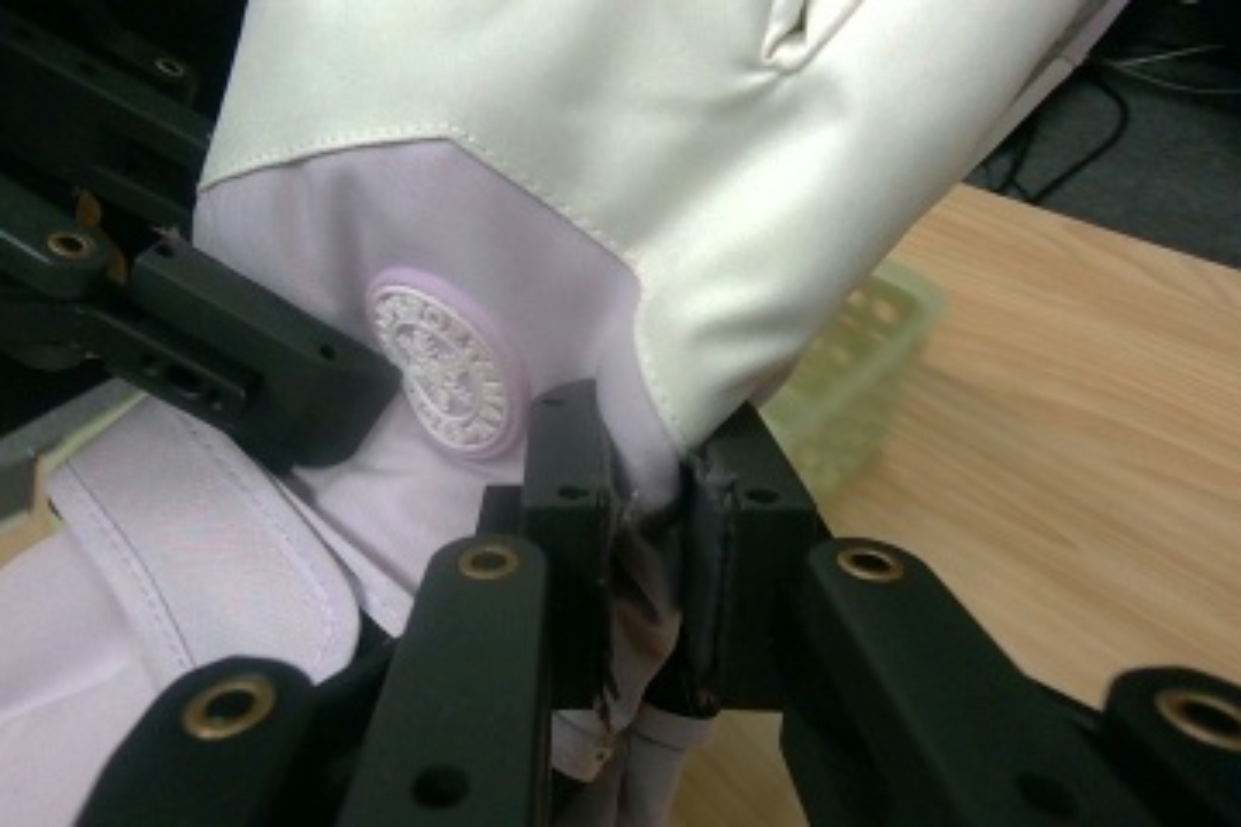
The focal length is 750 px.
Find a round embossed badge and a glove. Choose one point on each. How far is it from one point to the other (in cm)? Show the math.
Round embossed badge: pixel (463, 391), depth ~ 10.0 cm
Glove: pixel (570, 191), depth ~ 8.8 cm
Difference in the image plane ~ 2.7 cm
Depth difference = 10.0 - 8.8 = 1.2 cm
Distance = sqrt(difference in the image plane**2 + depth difference**2) = sqrt(2.7**2 + 1.2**2) = 3.0 cm
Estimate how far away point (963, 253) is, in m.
0.40
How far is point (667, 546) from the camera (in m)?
0.10
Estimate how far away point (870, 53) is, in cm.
7.4
